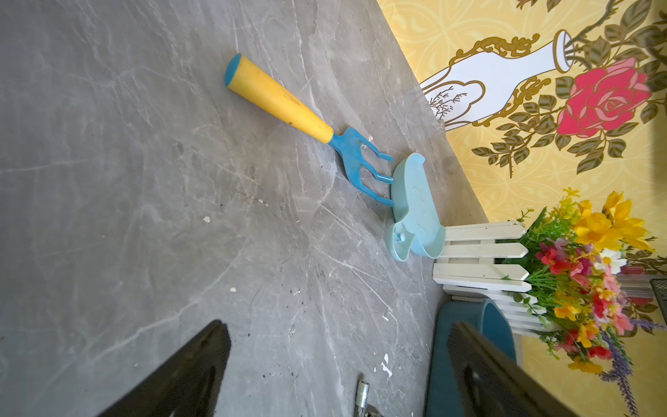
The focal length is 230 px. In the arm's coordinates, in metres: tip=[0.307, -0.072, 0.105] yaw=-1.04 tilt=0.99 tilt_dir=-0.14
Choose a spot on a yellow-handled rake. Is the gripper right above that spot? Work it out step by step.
Yellow-handled rake: pixel (248, 81)
Where the gripper would land: (239, 304)
Offset right in the picture ≈ -0.016 m, ignoring height (the point only appears right of the landing spot because of the viewpoint)
Offset up in the picture ≈ 0.151 m
Picture right, in the arm's axes = (cos(yaw), sin(yaw)) = (cos(-1.04), sin(-1.04)) = (0.506, -0.862)
Picture up, in the arm's axes = (-sin(yaw), cos(yaw)) = (0.862, 0.506)
Move = offset right × picture right + offset up × picture up = -0.016 × (0.506, -0.862) + 0.151 × (0.862, 0.506) = (0.122, 0.090) m
New position = tip + move = (0.307, -0.072) + (0.122, 0.090) = (0.429, 0.018) m
Distance to move = √(0.122² + 0.090²) = 0.152 m
Lined up (within 0.02 m)? 0.152 ≥ 0.02, so no
